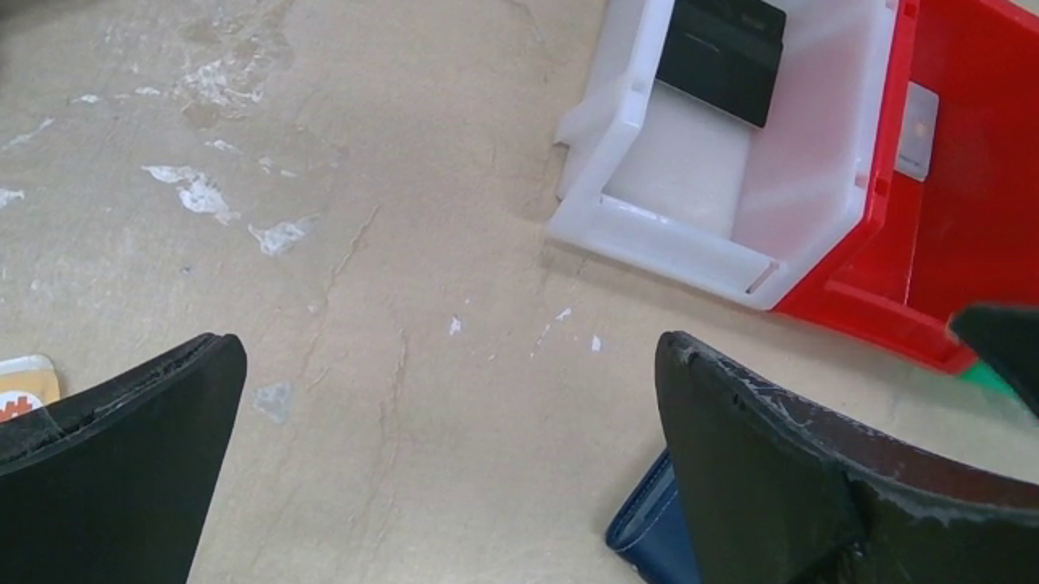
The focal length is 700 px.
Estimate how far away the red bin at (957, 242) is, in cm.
35.0
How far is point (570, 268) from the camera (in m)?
0.339
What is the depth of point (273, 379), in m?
0.293
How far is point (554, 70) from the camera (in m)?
0.349
